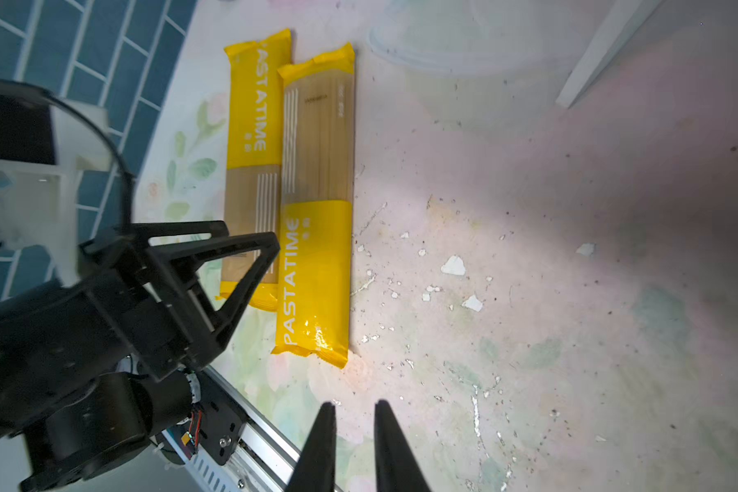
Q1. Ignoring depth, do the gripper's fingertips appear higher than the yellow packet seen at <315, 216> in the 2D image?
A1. No.

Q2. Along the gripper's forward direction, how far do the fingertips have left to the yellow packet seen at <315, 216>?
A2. 21.7 cm or so.

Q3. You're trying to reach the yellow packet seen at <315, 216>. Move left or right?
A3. It's left for the yellow packet seen at <315, 216>.

